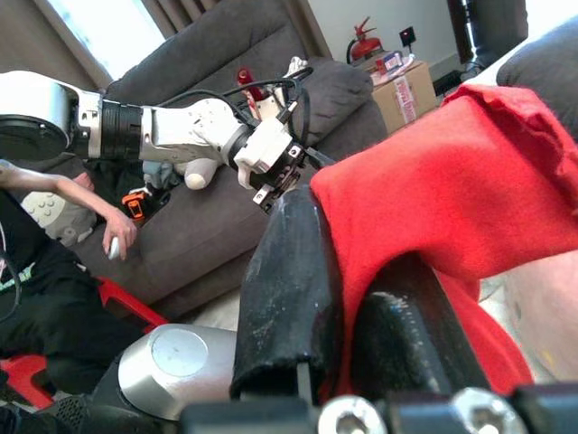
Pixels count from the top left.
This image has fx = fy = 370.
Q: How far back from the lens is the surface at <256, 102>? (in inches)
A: 46.7 inches.
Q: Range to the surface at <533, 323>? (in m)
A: 0.729 metres.
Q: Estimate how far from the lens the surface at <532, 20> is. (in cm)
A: 118.0 centimetres.
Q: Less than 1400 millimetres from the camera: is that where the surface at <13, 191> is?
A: Yes.
